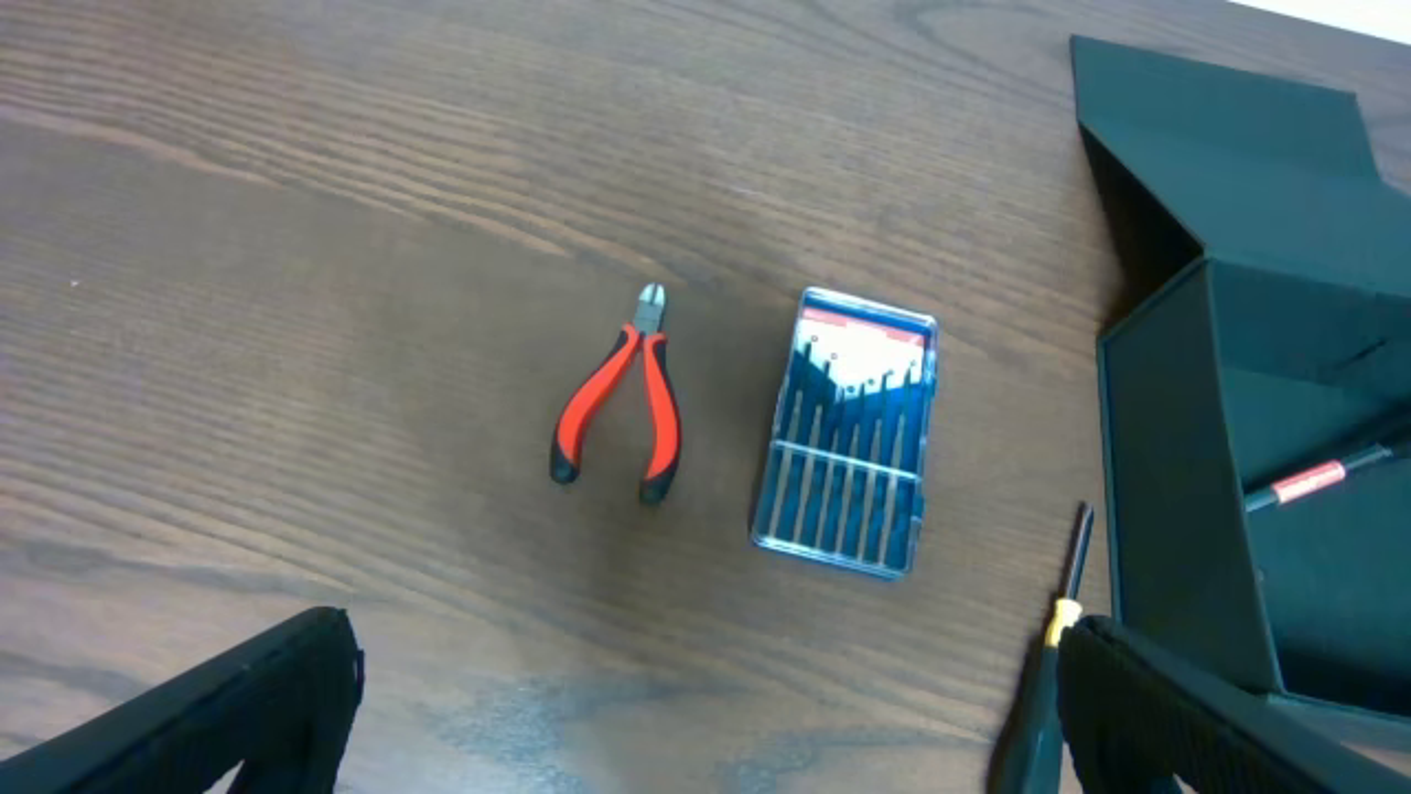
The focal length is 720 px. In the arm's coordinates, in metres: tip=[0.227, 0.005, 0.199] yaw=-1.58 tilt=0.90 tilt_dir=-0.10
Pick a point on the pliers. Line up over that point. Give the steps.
Pliers: pixel (640, 334)
Going straight down, the gripper lands at: (644, 704)
Gap right in the picture ~ -0.009 m
Gap up in the picture ~ 0.163 m
Picture right, in the arm's axes = (cos(yaw), sin(yaw)) = (cos(-1.58), sin(-1.58)) = (-0.009, -1.000)
Picture up, in the arm's axes = (-sin(yaw), cos(yaw)) = (1.000, -0.009)
Move = gap right * picture right + gap up * picture up = -0.009 * (-0.009, -1.000) + 0.163 * (1.000, -0.009) = (0.163, 0.008) m
Target = tip + move = (0.227, 0.005) + (0.163, 0.008) = (0.390, 0.013) m
Length of the move = sqrt(0.163**2 + 0.008**2) = 0.163 m
Lined up before the move (within 0.02 m)? 0.163 >= 0.02, so no
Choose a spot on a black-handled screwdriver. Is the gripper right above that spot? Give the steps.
Black-handled screwdriver: pixel (1030, 753)
Going straight down, the gripper lands at: (644, 704)
Gap right in the picture ~ 0.157 m
Gap up in the picture ~ -0.017 m
Picture right, in the arm's axes = (cos(yaw), sin(yaw)) = (cos(-1.58), sin(-1.58)) = (-0.009, -1.000)
Picture up, in the arm's axes = (-sin(yaw), cos(yaw)) = (1.000, -0.009)
Move = gap right * picture right + gap up * picture up = 0.157 * (-0.009, -1.000) + (-0.017) * (1.000, -0.009) = (-0.018, -0.157) m
Target = tip + move = (0.227, 0.005) + (-0.018, -0.157) = (0.209, -0.152) m
Length of the move = sqrt((-0.018)**2 + (-0.157)**2) = 0.158 m
Lined up (within 0.02 m)? 0.158 >= 0.02, so no
